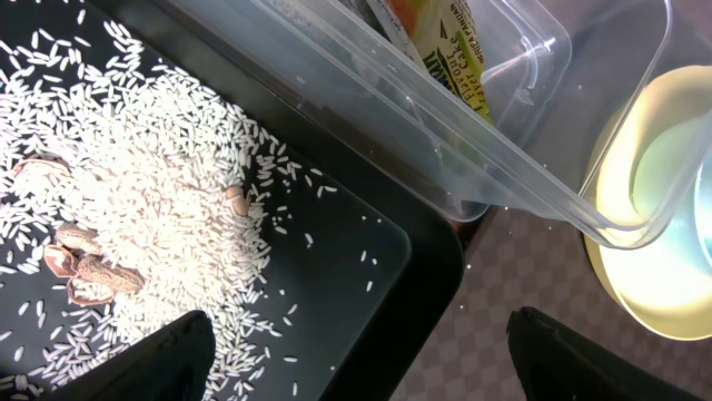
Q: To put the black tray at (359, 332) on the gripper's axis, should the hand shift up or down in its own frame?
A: Down
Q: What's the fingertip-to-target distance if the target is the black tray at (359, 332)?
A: About 11.7 cm
